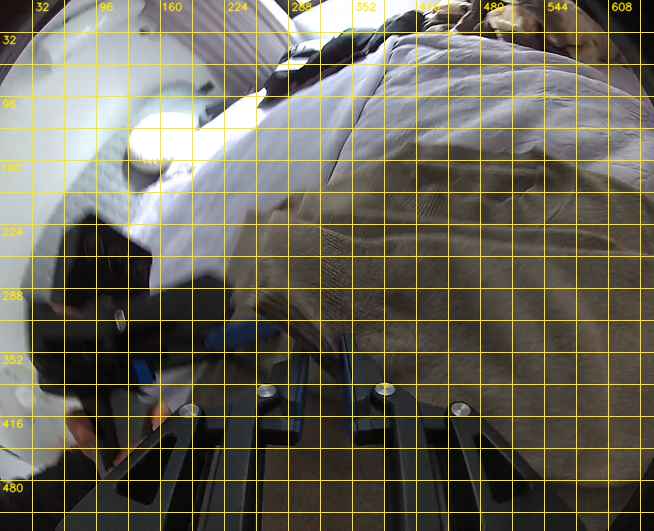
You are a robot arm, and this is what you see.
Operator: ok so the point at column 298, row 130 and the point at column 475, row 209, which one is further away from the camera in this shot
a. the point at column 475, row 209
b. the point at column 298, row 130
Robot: b. the point at column 298, row 130
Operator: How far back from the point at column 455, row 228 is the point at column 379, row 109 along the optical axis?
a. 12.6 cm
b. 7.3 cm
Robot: a. 12.6 cm
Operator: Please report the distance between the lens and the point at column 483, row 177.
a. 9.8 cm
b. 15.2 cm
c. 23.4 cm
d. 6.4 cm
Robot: b. 15.2 cm
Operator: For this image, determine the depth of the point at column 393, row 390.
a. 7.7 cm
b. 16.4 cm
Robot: a. 7.7 cm
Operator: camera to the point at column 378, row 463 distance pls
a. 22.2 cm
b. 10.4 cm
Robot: b. 10.4 cm
